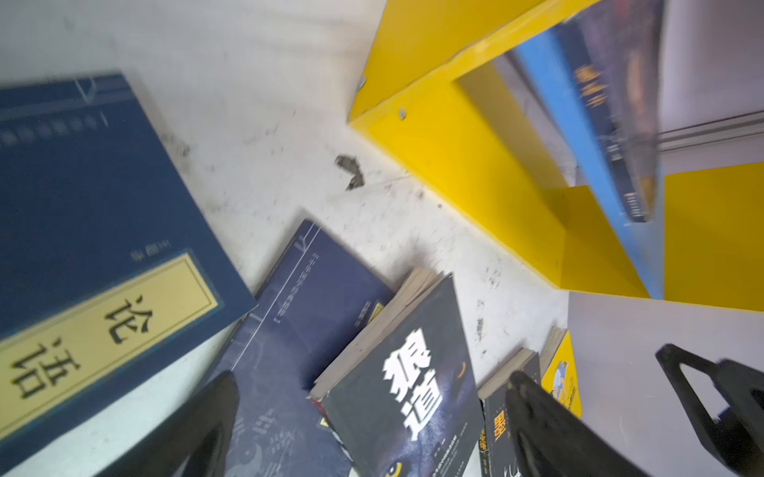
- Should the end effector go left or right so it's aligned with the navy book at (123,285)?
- Left
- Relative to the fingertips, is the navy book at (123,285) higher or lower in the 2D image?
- Higher
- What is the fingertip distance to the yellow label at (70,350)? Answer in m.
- Roughly 0.124 meters
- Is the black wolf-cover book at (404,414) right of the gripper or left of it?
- Right
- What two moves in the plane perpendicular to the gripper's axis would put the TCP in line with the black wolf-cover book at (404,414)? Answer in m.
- 0.027 meters to the right, 0.143 meters down
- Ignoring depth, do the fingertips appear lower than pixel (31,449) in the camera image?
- No
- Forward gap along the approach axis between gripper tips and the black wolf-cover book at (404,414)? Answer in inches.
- Roughly 3.1 inches
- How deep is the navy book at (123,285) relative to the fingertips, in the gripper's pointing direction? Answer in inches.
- Roughly 1.5 inches
